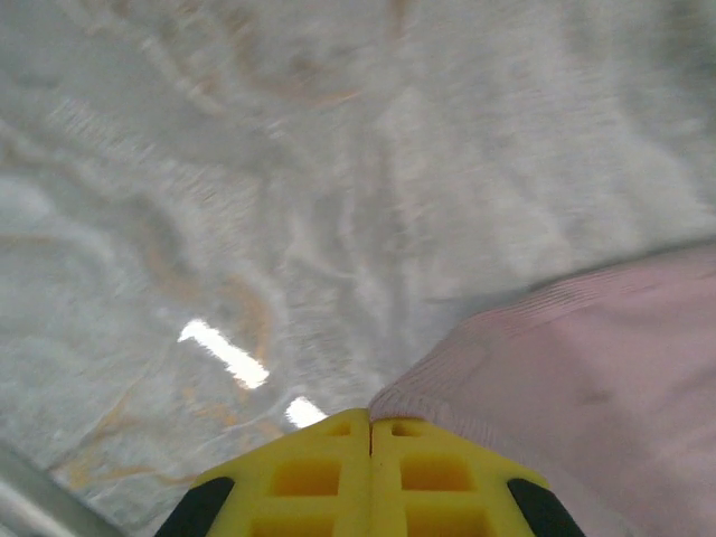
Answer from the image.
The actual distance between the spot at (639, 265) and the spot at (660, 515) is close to 11.7 cm.
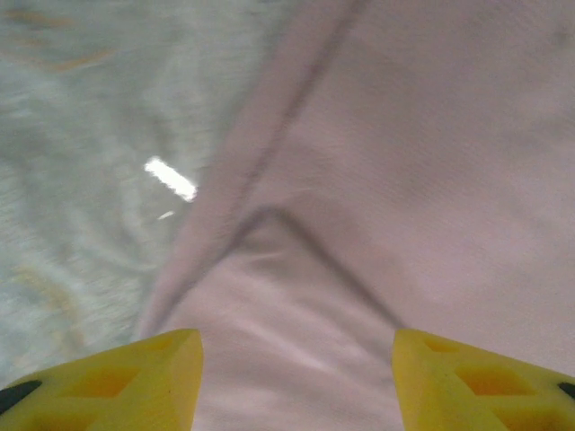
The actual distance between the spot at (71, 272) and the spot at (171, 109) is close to 8.0 cm.
